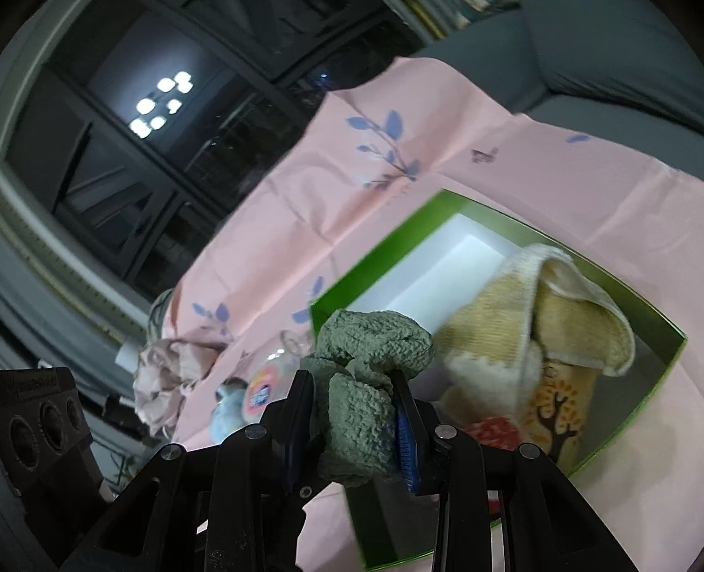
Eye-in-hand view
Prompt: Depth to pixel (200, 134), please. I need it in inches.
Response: About 40.3 inches

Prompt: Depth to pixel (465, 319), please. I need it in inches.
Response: About 5.9 inches

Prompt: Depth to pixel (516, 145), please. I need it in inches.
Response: About 14.8 inches

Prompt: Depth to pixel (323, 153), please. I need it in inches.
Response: About 22.0 inches

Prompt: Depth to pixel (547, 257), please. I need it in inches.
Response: About 4.4 inches

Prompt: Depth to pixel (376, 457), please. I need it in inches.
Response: About 3.4 inches

